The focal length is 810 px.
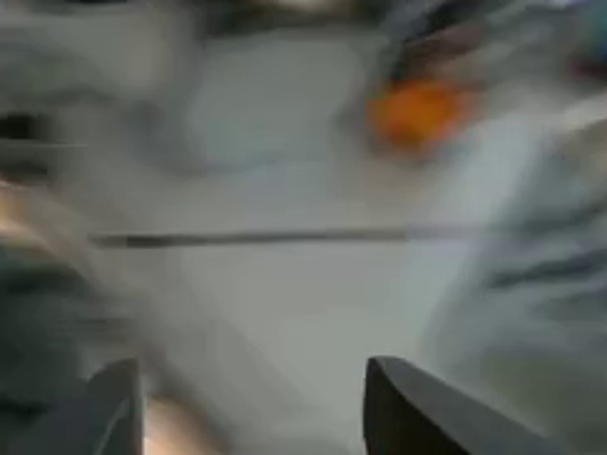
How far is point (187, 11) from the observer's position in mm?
3017

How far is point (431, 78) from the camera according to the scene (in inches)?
162.40

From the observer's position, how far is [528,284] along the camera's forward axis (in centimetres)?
269.0

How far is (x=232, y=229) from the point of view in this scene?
272.6 centimetres

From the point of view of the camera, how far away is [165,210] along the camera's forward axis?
8.710 ft

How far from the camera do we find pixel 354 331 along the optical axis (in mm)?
2483

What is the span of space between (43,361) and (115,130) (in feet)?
9.569

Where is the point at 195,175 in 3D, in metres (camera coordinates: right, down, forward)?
(-0.420, -0.199, 3.029)

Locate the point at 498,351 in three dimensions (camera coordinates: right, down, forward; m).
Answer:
(0.626, 0.412, 2.741)

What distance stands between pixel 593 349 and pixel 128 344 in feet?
7.368

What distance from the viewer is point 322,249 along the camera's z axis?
2933mm

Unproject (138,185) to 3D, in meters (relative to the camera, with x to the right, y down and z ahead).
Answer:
(-0.583, -0.148, 2.744)

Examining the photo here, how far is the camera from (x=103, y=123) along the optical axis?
3.098 m

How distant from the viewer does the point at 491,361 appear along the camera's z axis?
2.755m
